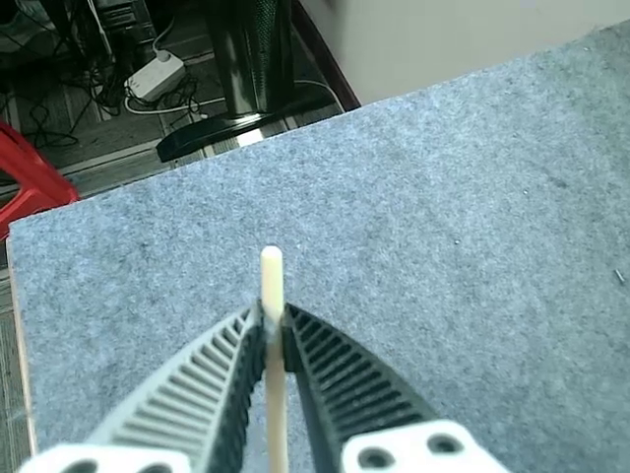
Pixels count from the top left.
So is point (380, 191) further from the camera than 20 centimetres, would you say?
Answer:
Yes
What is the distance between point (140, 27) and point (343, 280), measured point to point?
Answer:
The distance is about 124.2 centimetres.
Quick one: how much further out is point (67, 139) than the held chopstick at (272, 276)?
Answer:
My estimate is 104.1 centimetres.
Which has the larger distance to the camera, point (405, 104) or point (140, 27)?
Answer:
Point (140, 27) is the more distant one.
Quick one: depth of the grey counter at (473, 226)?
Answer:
Approximately 30.7 centimetres.
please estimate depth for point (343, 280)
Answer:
Roughly 29.1 centimetres.
